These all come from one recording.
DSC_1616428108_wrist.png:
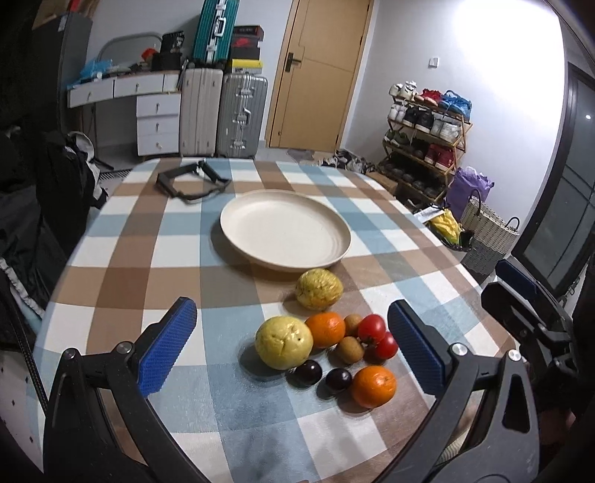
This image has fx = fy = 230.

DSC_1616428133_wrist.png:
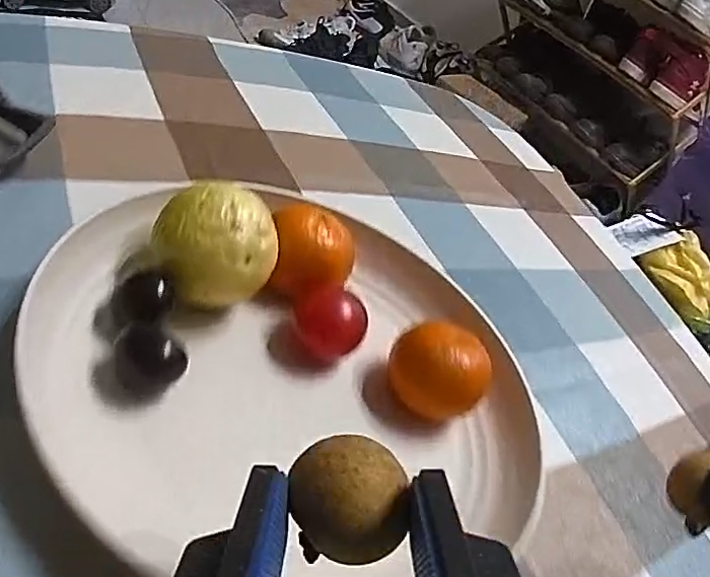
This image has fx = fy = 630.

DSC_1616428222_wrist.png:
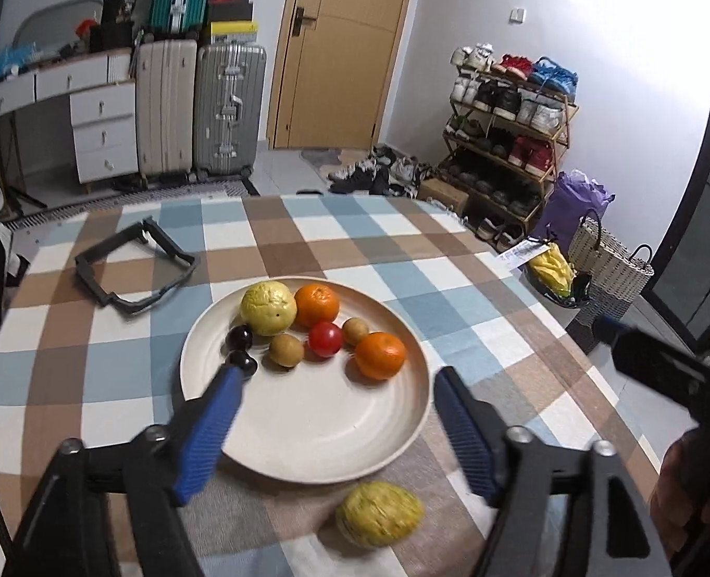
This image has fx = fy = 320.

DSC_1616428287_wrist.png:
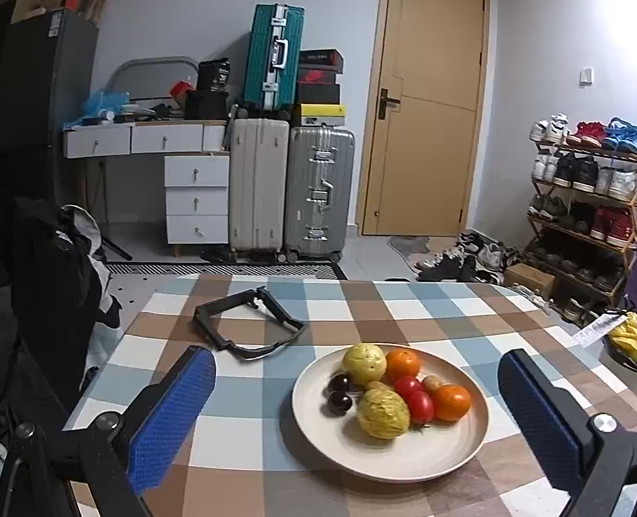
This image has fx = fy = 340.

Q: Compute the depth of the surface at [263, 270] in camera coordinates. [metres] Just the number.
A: 1.911
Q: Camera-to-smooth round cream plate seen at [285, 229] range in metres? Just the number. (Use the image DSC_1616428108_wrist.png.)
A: 0.417
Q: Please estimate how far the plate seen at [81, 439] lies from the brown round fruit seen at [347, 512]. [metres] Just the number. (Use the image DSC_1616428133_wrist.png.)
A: 0.129
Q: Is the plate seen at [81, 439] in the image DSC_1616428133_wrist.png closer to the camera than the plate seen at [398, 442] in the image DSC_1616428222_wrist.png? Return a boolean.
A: true
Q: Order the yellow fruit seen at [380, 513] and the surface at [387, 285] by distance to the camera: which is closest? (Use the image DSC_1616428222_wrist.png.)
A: yellow fruit seen at [380, 513]
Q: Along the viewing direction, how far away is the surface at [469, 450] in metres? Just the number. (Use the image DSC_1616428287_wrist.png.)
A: 0.294
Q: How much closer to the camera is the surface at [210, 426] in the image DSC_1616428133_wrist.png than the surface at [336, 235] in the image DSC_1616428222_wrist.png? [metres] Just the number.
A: 0.275
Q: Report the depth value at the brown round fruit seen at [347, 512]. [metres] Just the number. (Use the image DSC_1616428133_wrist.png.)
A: 0.121
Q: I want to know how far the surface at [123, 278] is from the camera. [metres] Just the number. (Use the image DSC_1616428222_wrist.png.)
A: 0.334
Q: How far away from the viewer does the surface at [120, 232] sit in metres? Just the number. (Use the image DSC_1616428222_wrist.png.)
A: 0.356
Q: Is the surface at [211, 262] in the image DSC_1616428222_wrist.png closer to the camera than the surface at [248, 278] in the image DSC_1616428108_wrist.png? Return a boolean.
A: false
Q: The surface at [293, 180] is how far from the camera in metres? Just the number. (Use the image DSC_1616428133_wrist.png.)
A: 0.406
